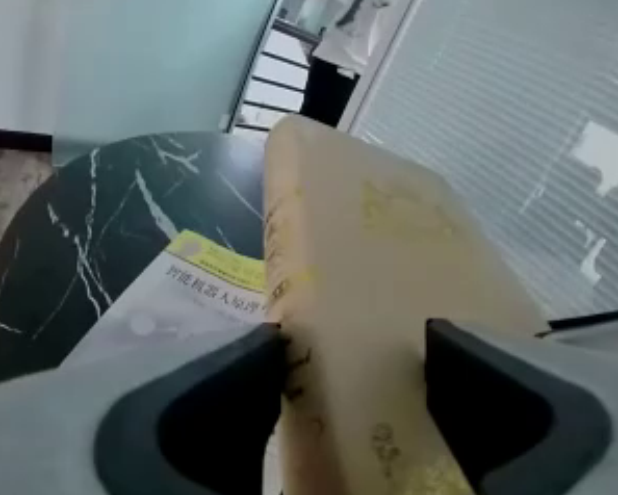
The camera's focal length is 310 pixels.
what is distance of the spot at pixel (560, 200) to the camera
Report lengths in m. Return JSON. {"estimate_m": 0.523}
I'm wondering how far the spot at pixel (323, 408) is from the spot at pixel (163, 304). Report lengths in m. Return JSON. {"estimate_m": 0.248}
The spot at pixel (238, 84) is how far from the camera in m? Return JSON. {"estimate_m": 1.561}
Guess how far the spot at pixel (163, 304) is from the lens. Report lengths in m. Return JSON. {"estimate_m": 0.299}
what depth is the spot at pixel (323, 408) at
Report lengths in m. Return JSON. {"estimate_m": 0.096}
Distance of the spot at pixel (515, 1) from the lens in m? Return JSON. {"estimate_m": 0.491}
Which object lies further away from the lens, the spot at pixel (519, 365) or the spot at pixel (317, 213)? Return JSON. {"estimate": "spot at pixel (317, 213)"}
